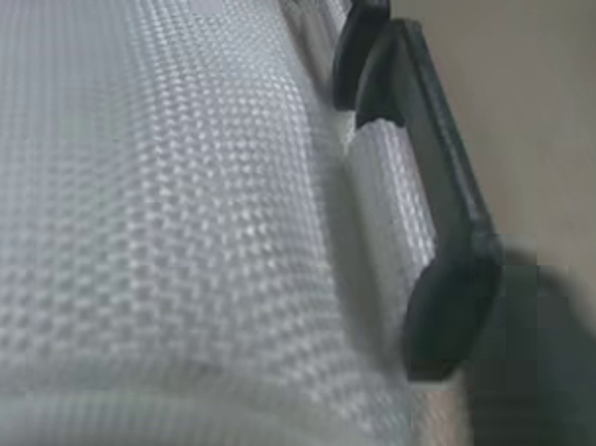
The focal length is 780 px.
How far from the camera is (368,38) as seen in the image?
0.325ft

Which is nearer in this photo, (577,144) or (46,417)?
(46,417)

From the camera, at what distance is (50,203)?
6.7 cm

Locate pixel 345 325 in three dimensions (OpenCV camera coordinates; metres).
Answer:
(0.004, 0.009, 0.067)

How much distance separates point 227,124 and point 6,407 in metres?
0.033

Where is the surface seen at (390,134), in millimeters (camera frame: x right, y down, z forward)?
(9, -9, 79)

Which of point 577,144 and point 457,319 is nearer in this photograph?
point 457,319

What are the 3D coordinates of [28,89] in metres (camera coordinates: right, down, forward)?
(-0.028, -0.014, 0.081)

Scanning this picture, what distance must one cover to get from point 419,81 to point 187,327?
0.038m

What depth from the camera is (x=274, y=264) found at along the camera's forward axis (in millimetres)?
66

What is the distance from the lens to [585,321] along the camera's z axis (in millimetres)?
76

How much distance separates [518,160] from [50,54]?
0.097 meters

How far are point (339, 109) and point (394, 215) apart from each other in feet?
0.093

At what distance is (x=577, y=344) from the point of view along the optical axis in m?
0.068

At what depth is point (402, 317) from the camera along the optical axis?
0.068 meters

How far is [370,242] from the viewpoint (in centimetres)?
7.3

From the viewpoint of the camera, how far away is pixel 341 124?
0.306 ft

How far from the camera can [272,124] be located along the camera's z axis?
0.081 meters

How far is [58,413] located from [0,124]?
0.106 ft

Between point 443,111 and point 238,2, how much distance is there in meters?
0.036
